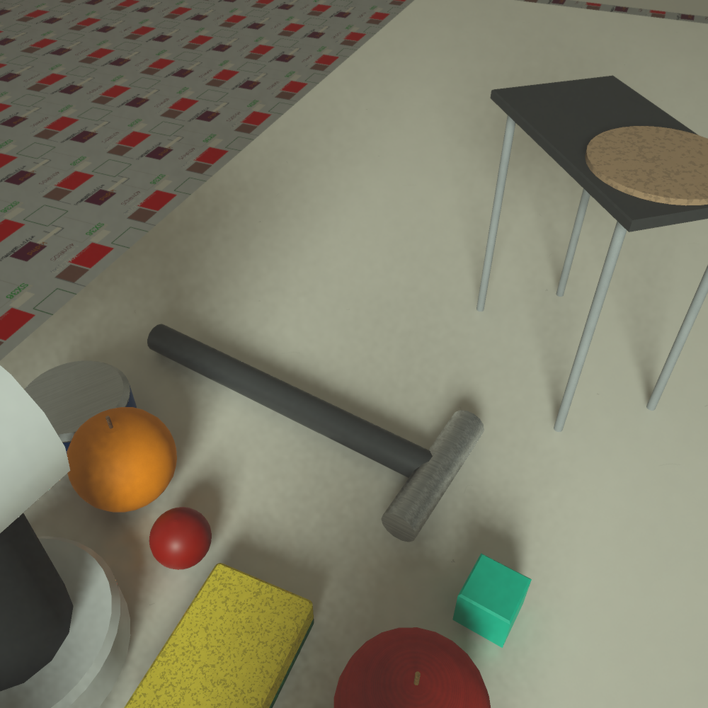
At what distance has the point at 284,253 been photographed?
72.0cm

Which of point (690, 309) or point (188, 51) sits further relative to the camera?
point (188, 51)

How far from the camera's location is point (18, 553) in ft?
1.08

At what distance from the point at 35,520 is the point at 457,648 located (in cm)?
30.8

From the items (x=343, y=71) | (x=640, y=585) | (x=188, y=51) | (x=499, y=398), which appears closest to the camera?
(x=640, y=585)

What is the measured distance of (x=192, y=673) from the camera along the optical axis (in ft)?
1.25

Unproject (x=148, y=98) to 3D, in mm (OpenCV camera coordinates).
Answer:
(-897, -1114, 2989)

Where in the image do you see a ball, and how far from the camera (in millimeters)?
(180,538), 431 millimeters

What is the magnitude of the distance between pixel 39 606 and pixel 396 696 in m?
0.19

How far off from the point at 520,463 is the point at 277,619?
0.22 m

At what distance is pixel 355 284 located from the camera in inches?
26.86

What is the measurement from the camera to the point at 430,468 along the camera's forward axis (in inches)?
19.06

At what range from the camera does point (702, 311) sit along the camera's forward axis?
2.139 ft

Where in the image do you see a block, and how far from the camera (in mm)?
(491,600), 405 mm

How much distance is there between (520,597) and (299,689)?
5.51 inches

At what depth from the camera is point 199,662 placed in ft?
1.27

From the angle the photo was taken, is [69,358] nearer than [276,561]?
No

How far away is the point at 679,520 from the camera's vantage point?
48.4 centimetres

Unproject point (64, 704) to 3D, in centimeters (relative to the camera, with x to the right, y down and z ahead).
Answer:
(-15.3, 18.6, 36.3)
